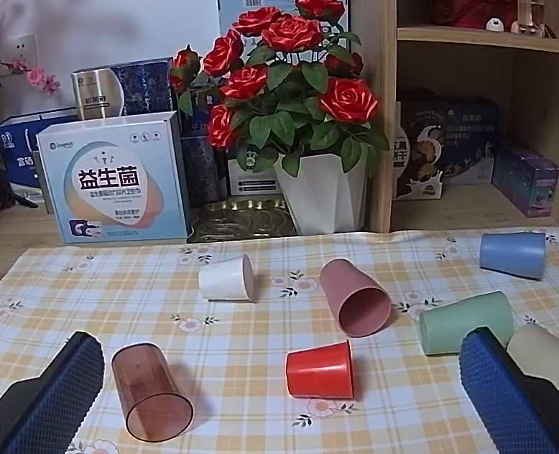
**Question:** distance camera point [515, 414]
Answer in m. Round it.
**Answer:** About 0.08 meters.

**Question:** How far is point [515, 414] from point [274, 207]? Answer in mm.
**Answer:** About 880 millimeters.

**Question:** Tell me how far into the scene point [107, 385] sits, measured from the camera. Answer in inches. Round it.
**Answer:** About 19 inches.

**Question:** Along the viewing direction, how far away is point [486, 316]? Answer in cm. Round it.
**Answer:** About 48 centimeters.

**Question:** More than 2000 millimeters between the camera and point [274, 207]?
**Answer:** No.

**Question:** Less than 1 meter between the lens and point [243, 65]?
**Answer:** Yes.

